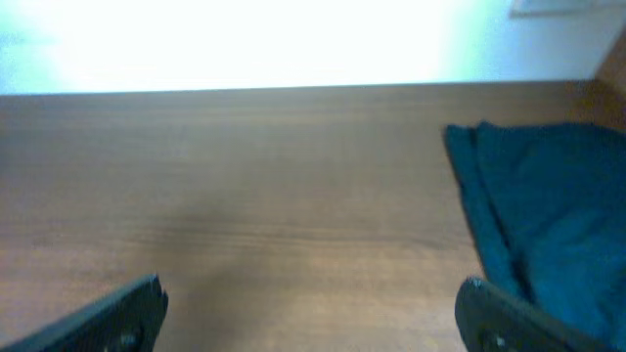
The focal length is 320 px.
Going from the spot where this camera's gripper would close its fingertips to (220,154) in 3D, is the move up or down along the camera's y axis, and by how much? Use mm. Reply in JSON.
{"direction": "up", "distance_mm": 70}

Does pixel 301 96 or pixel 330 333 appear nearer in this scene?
pixel 330 333

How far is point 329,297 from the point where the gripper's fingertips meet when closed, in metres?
0.28

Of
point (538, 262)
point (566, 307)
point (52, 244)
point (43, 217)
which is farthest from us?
point (43, 217)

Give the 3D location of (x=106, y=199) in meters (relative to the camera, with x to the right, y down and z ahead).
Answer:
(-0.312, 0.038, 0.481)

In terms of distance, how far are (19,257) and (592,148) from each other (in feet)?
2.74

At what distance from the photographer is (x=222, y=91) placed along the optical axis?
0.71 meters

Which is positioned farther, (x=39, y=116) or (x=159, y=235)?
(x=39, y=116)

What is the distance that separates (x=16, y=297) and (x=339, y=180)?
16.92 inches

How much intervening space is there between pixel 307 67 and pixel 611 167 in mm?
538

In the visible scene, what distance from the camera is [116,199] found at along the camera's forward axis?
480 mm

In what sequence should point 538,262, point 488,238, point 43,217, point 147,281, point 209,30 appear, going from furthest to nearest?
point 209,30
point 43,217
point 488,238
point 538,262
point 147,281

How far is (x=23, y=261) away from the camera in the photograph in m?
0.41

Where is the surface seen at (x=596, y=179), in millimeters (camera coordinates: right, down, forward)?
(397, 6, 437)

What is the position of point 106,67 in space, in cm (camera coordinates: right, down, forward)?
(-44.9, -23.6, 69.2)

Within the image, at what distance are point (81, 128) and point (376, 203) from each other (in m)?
0.59

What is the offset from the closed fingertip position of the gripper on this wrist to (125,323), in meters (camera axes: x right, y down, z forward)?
(-0.044, 0.001, -0.019)

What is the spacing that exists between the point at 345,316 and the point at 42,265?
15.23 inches

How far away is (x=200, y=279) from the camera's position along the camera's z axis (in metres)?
0.38

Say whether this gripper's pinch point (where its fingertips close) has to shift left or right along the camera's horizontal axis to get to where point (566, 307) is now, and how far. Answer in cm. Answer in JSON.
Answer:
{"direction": "right", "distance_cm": 25.4}

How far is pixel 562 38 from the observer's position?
0.62 meters

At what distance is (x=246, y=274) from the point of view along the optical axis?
0.38m

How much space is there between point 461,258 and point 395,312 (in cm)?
10.9

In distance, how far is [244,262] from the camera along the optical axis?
1.279 ft

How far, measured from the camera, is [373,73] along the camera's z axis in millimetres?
680

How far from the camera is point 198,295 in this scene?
36.1cm

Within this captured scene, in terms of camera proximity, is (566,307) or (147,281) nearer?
(147,281)
